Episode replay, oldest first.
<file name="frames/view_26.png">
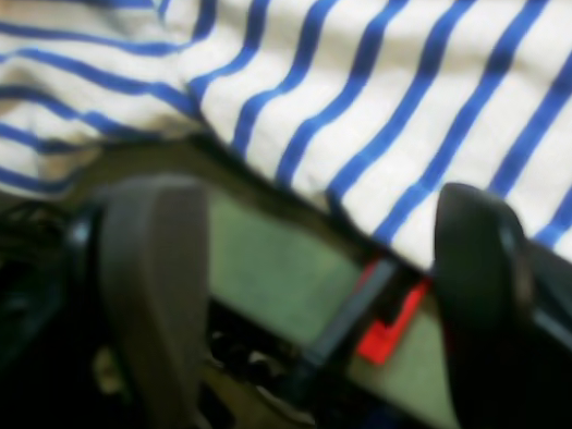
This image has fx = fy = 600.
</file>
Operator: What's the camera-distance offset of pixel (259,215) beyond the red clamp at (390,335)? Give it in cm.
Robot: Roughly 3.3 cm.
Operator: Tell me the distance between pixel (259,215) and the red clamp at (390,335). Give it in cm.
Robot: It's about 5.8 cm.
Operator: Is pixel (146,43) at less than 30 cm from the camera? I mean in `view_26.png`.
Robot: yes
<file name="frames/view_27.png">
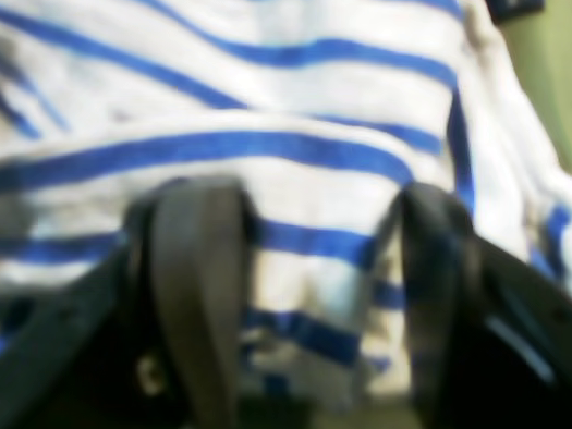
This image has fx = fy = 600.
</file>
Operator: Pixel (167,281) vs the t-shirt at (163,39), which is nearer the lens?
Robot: Pixel (167,281).
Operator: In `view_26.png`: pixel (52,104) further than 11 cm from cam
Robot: yes
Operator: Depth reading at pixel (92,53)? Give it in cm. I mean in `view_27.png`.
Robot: Looks like 16.1 cm.
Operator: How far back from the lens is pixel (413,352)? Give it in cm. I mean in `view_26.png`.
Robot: Roughly 15.7 cm.
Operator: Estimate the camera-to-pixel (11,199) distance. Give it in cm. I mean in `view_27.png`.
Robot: It's about 14.0 cm away.
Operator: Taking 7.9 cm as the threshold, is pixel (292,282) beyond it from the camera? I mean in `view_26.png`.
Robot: yes
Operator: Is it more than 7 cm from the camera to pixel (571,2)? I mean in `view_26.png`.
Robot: yes
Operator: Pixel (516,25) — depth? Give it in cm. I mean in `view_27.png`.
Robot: It's about 17.4 cm away.
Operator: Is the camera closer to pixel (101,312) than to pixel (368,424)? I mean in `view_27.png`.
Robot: yes
